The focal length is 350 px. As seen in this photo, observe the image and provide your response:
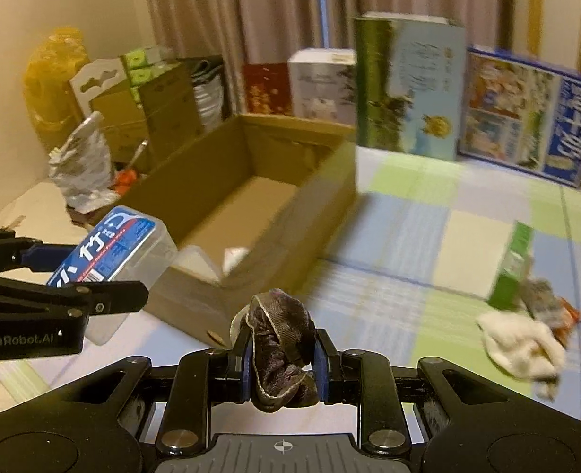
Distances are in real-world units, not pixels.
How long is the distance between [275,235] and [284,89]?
46.9cm

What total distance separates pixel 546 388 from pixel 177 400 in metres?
0.39

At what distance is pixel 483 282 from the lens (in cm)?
41.7

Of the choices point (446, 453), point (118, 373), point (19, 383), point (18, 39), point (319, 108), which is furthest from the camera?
point (18, 39)

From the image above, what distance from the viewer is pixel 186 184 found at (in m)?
0.52

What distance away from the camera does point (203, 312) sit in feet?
1.08

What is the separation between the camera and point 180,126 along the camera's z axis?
4.681 feet

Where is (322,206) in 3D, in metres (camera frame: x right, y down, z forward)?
(0.040, -0.038, 0.446)

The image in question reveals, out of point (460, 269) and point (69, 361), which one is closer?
point (69, 361)

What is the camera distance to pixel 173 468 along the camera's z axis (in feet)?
0.15

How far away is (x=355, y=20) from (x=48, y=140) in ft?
5.11

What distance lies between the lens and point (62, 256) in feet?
0.65

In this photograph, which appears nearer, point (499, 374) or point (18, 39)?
point (499, 374)

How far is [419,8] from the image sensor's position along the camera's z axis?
3.794 feet

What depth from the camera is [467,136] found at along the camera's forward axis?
63.0 cm

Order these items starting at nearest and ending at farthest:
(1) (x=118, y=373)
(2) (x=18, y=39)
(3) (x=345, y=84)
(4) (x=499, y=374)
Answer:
1. (1) (x=118, y=373)
2. (4) (x=499, y=374)
3. (3) (x=345, y=84)
4. (2) (x=18, y=39)

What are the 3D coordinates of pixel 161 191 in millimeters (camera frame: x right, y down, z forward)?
(-182, -65, 475)

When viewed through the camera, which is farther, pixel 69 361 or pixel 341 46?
pixel 341 46

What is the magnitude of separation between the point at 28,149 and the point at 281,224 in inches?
65.66

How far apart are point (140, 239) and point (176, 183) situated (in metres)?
0.32

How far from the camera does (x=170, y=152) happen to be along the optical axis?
1.37 m

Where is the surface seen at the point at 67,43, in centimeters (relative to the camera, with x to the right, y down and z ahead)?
(-101.3, -90.0, 120.9)

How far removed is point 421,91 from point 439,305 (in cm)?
39.7
